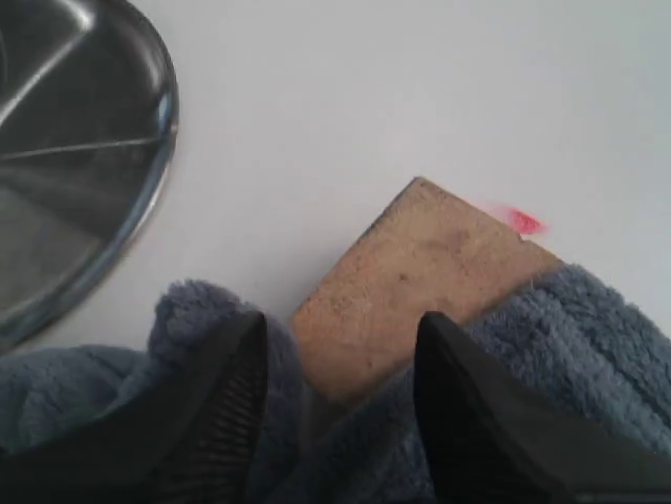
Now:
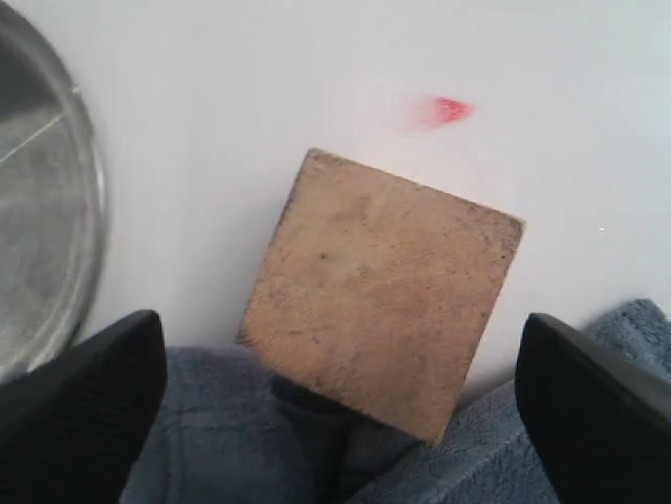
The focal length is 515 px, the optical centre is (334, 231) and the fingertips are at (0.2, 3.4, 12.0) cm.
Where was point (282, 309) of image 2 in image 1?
[341, 318]
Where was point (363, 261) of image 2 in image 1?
[445, 294]
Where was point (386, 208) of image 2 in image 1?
[483, 249]
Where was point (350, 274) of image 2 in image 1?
[428, 303]
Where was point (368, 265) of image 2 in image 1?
[450, 299]
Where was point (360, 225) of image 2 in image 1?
[451, 258]
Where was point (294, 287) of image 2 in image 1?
[361, 299]
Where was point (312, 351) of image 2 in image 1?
[361, 372]
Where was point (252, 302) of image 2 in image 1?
[310, 301]
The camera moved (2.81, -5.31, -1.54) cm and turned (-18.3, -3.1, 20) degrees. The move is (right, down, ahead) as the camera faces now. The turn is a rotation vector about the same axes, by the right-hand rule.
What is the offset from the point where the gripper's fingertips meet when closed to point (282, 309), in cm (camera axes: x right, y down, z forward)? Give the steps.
Match in image 1: (341, 318)
Lens distortion: small
Corrected for the turn = (341, 318) rotated by (18.3, 3.1, -20) degrees = (369, 143)
Disparity in y = 143 - 309 = -166 px
Pixels from centre = 143 - 231 = -88 px
Depth = (focal length · move down - pixels from centre · move ahead) / disparity = (515 · (-5.31) - (-88) · (-1.54)) / (-166) = (-2734.65 - 135.52) / (-166) = -2870.17 / (-166) = 17.3 cm
Right of the camera = (x - centre x) · depth / focal length = (282 - 334) · 17.3 / 515 = -1.7 cm
Down from the camera = (y - centre y) · depth / focal length = (309 - 231) · 17.3 / 515 = 2.6 cm
Offset = (right, down, depth) - fingertips = (-1.7, 2.6, 17.3) - (0.2, 3.4, 12.0) = (-1.9, -0.8, 5.3) cm
Would closing now pinch that exact spot? no
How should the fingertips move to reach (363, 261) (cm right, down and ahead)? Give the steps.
Match in image 1: (445, 294)
Lens distortion: small
Corrected for the turn = (445, 294) rotated by (18.3, 3.1, -20) degrees = (463, 82)
Disparity in y = 82 - 261 = -179 px
Pixels from centre = 82 - 231 = -149 px
Depth = (focal length · move down - pixels from centre · move ahead) / disparity = (515 · (-5.31) - (-149) · (-1.54)) / (-179) = (-2734.65 - 229.46) / (-179) = -2964.11 / (-179) = 16.6 cm
Right of the camera = (x - centre x) · depth / focal length = (363 - 334) · 16.6 / 515 = 0.9 cm
Down from the camera = (y - centre y) · depth / focal length = (261 - 231) · 16.6 / 515 = 1.0 cm
Offset = (right, down, depth) - fingertips = (0.9, 1.0, 16.6) - (0.2, 3.4, 12.0) = (0.7, -2.4, 4.6) cm
Would closing now pinch that exact spot? no
